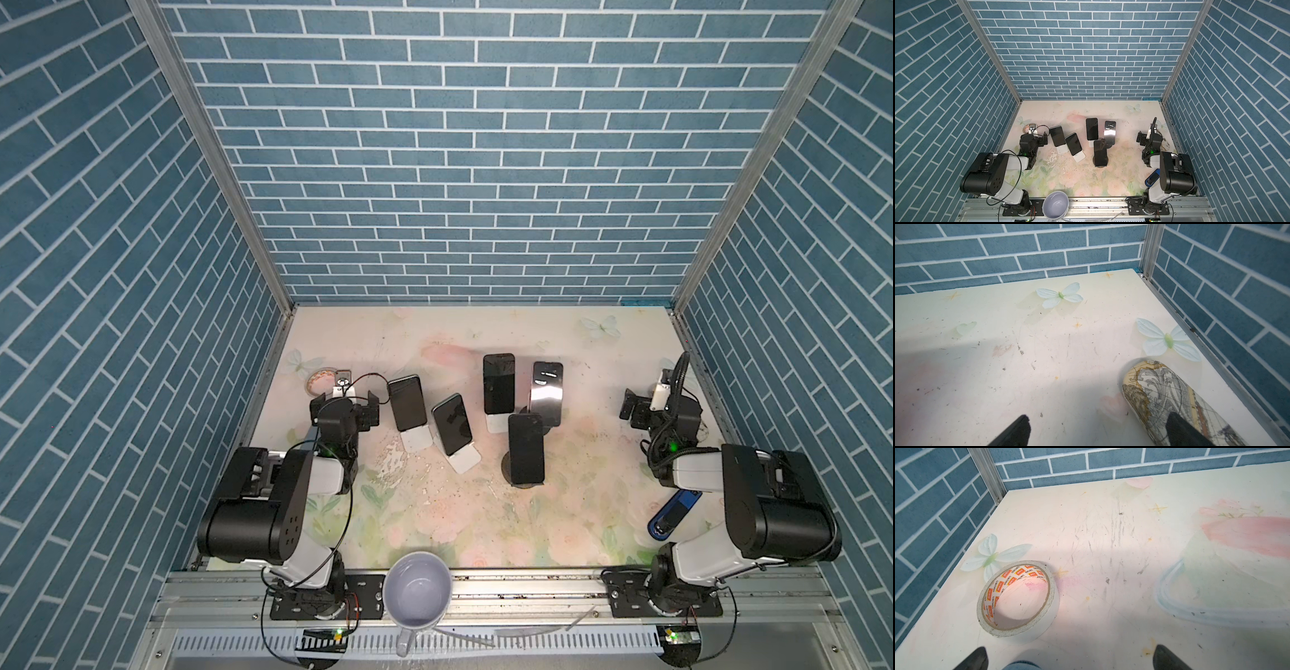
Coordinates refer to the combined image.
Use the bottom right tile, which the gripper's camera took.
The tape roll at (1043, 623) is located 9 cm from the end effector's fingertips.
